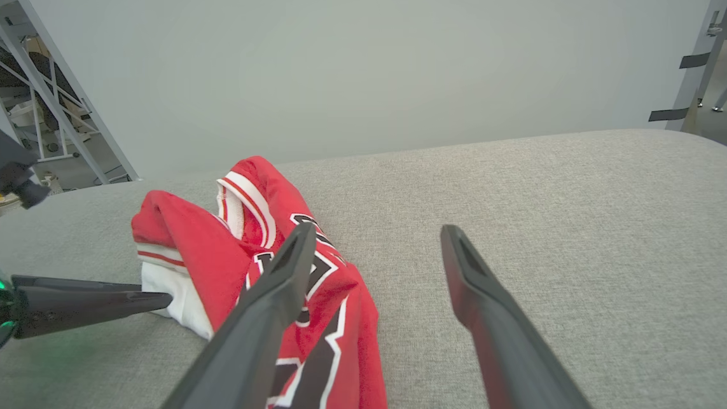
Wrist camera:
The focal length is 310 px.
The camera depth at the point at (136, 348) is 21 cm.
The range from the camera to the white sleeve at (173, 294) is 23 cm.
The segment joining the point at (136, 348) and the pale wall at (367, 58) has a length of 52 cm.
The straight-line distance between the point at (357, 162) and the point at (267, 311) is 35 cm.
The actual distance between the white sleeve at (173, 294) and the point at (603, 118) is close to 71 cm.
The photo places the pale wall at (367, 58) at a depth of 55 cm.
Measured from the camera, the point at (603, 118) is 56 cm away.
